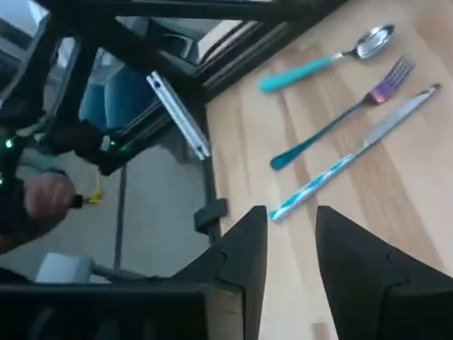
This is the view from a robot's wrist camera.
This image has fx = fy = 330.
The cutlery at (x=386, y=88) has a depth from the camera of 36.3 centimeters.
The left-right offset of the cutlery at (x=386, y=88) with respect to the end effector is 13.1 centimeters to the right.
According to the wrist camera, the cutlery at (x=386, y=88) sits relative to the claw's center line at 0.5 centimeters up.
